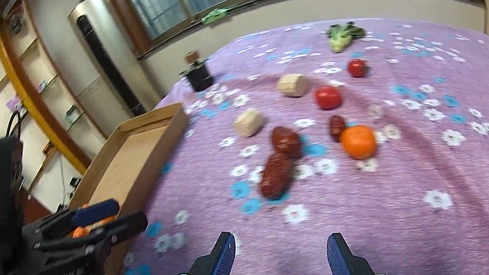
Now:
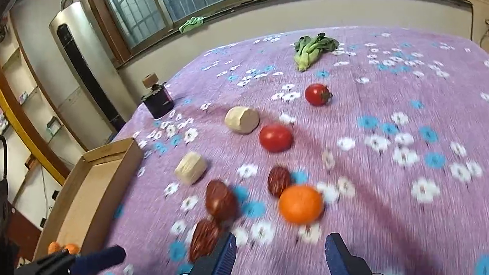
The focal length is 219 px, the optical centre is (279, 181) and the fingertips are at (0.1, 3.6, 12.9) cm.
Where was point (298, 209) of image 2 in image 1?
[360, 142]
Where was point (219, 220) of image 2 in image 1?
[286, 158]
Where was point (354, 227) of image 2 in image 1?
[403, 160]
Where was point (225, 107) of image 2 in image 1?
[275, 76]
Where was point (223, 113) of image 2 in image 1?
[272, 82]
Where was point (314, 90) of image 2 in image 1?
[354, 64]
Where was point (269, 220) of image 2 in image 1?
[330, 157]
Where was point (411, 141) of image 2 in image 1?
[438, 104]
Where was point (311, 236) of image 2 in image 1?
[370, 166]
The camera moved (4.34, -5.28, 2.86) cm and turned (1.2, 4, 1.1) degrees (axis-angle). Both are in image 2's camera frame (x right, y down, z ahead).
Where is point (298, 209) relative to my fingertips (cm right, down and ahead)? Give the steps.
Same point in image 1: (360, 142)
Lens distortion: small
With the camera's turn undone = (360, 142) rotated by (-1.2, -4, -1.1) degrees = (342, 146)
Disparity in y = 146 − 209 = -63 px
Pixels from centre = 146 − 181 = -35 px
Depth = (focal length × move down − pixels from centre × move ahead) / disparity = (219 × (-5.28) − (-35) × 2.86) / (-63) = (-1156.32 − (-100.1)) / (-63) = -1056.22 / (-63) = 16.8 cm
Right of the camera = (x − centre x) × depth / focal length = (298 − 279) × 16.8 / 219 = 1.5 cm
Down from the camera = (y − centre y) × depth / focal length = (209 − 181) × 16.8 / 219 = 2.1 cm
From the fingertips = (right, down, depth) − fingertips = (1.5, 2.1, 16.8) − (0.1, 3.6, 12.9) = (1.4, -1.5, 3.9) cm
Between the fingers? no
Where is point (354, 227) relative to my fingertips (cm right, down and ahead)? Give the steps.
Same point in image 1: (403, 160)
Lens distortion: too large to triangulate
Depth ≈ 15.7 cm
Right of the camera ≈ 5.7 cm
Down from the camera ≈ 3.5 cm
From the fingertips = (right, down, depth) − fingertips = (5.7, 3.5, 15.7) − (0.1, 3.6, 12.9) = (5.6, -0.1, 2.8) cm
Between the fingers? no
